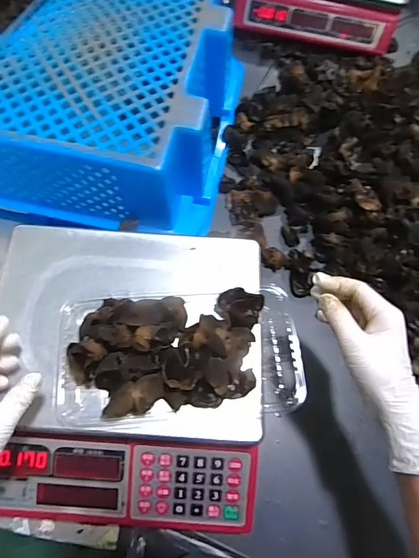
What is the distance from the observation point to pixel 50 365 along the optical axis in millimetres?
393

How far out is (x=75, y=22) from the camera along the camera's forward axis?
0.500 meters

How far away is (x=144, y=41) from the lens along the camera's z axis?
49.8 centimetres

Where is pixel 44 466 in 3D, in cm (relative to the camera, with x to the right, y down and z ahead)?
(-17.0, 19.1, 41.1)

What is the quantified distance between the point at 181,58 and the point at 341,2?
387mm

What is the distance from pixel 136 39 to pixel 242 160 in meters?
0.241

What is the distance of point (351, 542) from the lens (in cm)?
47.2

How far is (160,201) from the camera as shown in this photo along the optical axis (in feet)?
1.585

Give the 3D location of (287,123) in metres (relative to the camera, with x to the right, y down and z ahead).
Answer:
(0.129, -0.260, 0.643)

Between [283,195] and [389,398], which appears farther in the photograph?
[283,195]

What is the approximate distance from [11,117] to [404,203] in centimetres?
53.5

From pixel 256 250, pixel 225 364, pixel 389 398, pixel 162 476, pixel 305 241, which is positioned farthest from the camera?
pixel 305 241

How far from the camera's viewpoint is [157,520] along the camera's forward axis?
424 mm

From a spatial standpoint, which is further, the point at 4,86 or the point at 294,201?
the point at 294,201

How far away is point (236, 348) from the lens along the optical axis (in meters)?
0.395

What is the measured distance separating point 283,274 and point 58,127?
35.9 centimetres

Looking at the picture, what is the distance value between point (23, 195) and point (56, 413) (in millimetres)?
312

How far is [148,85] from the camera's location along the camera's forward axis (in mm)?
469

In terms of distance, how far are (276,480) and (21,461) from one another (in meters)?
0.283

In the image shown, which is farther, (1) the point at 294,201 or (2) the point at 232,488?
(1) the point at 294,201

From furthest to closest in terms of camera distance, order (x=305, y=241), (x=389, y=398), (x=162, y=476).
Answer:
(x=305, y=241) → (x=162, y=476) → (x=389, y=398)

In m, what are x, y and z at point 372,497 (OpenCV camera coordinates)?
(0.187, 0.249, 0.486)

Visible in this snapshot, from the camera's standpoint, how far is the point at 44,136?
0.433 meters
